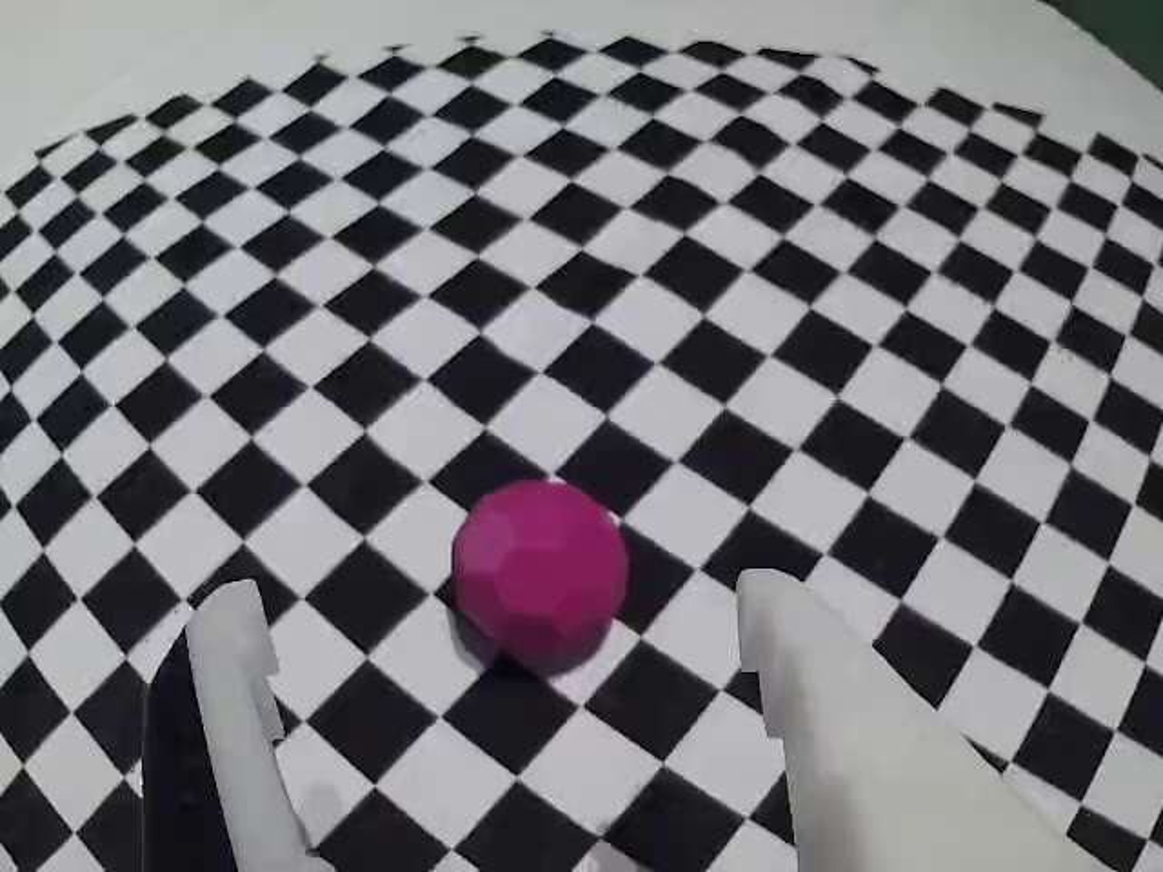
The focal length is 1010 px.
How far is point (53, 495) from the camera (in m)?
0.205
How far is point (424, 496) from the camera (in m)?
0.215
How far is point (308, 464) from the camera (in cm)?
21.7
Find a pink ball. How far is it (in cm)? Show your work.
Position in the image: (538, 569)
Edges: (459, 532), (618, 612)
Span in pixels = sqrt((618 - 459)^2 + (612 - 532)^2) = 178 px
Real span: about 3.3 cm
Distance from the camera = focal length * real span / span in pixels = 1010 * 3.3 / 178 = 18.7 cm
